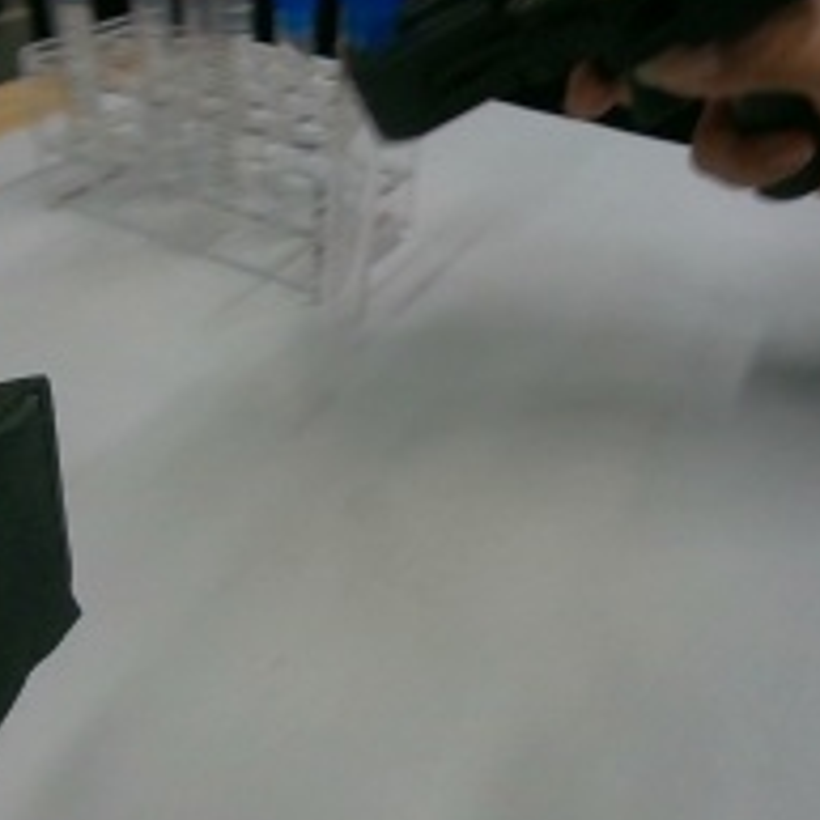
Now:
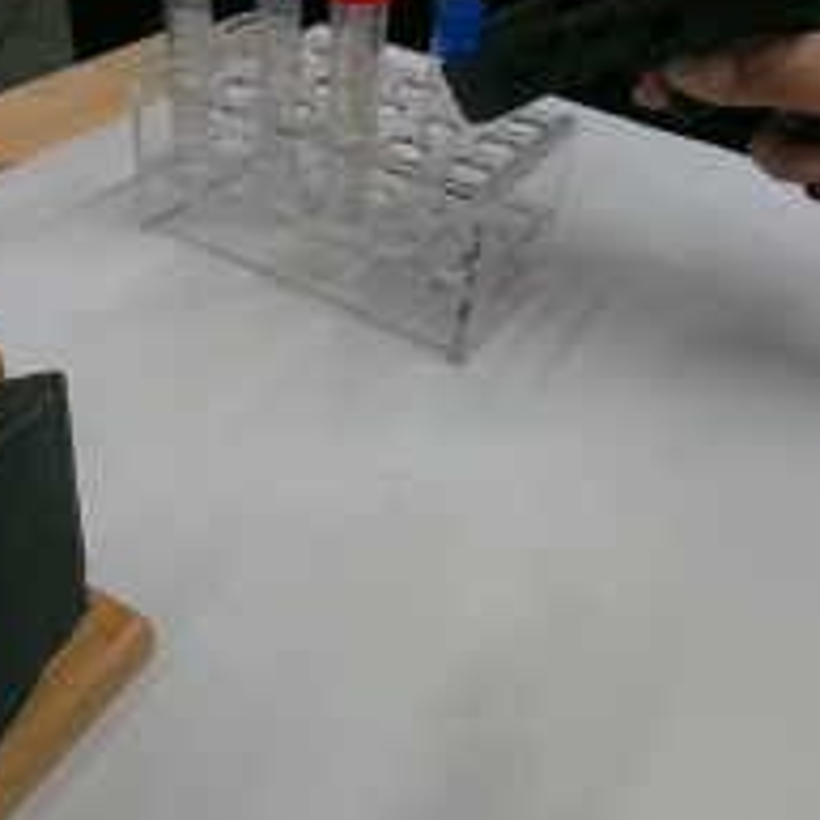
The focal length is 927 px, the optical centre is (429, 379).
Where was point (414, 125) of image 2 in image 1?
[279, 96]
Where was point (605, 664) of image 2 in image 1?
[423, 529]
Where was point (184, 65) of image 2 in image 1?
[71, 53]
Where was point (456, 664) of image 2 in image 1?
[288, 532]
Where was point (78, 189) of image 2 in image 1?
out of view
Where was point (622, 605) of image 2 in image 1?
[446, 485]
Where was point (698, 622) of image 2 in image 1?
[514, 496]
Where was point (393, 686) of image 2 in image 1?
[229, 549]
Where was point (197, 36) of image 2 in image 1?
[80, 27]
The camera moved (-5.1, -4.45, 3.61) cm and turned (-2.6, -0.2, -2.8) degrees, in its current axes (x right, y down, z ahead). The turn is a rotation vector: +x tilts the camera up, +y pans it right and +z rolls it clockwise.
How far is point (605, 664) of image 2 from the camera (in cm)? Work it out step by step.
Match in image 1: (423, 529)
Lens distortion: small
Corrected for the turn = (423, 529) rotated by (2.6, 0.2, 2.8) degrees = (420, 486)
Disparity in x = 420 - 605 = -185 px
Pixels from centre = 420 - 429 = -9 px
Depth = (focal length × move right - pixels from centre × move ahead) / disparity = (927 × (-5.1) - (-9) × 3.61) / (-185) = (-4727.7 - (-32.49)) / (-185) = -4695.21 / (-185) = 25.4 cm
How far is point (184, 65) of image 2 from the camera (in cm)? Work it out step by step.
Match in image 1: (71, 53)
Lens distortion: small
Corrected for the turn = (71, 53) rotated by (2.6, 0.2, 2.8) degrees = (86, -12)
Disparity in x = 86 - 184 = -98 px
Pixels from centre = 86 - 429 = -343 px
Depth = (focal length × move right - pixels from centre × move ahead) / disparity = (927 × (-5.1) - (-343) × 3.61) / (-98) = (-4727.7 - (-1238.23)) / (-98) = -3489.47 / (-98) = 35.6 cm
